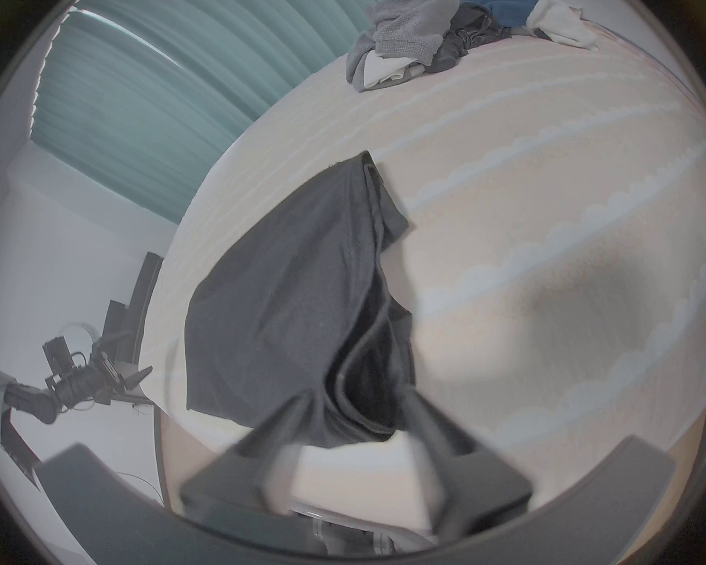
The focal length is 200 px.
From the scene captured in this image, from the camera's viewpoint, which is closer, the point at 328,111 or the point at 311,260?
the point at 311,260

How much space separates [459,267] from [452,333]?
0.04 meters

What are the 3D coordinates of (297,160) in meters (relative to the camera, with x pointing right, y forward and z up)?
(-0.083, 0.268, 0.184)

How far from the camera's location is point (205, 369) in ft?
0.73

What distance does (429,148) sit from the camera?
5.75 inches

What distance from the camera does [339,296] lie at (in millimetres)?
145

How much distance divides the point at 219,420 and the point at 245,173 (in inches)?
19.81

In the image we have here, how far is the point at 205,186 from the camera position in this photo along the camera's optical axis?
0.86m

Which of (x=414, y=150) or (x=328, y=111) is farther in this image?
(x=328, y=111)

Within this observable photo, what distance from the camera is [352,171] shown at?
0.558 ft

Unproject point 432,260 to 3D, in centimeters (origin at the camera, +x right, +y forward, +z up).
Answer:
(4.7, 11.4, 1.3)

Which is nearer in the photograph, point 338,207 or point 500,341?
point 500,341

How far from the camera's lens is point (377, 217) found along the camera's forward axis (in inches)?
5.99

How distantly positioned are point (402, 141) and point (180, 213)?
272.9 cm

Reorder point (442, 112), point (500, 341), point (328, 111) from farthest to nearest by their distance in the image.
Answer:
point (328, 111), point (442, 112), point (500, 341)

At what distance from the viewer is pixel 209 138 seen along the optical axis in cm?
118.1

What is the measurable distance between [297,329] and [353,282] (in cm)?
6.1

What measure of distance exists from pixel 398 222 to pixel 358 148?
0.12 m

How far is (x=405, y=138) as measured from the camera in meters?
0.17

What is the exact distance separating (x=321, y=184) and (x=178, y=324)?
412 mm

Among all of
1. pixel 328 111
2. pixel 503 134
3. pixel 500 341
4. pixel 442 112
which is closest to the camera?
pixel 500 341

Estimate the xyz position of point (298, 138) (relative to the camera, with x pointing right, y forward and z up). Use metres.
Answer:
(-0.100, 0.315, 0.267)

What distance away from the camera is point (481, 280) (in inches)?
3.75
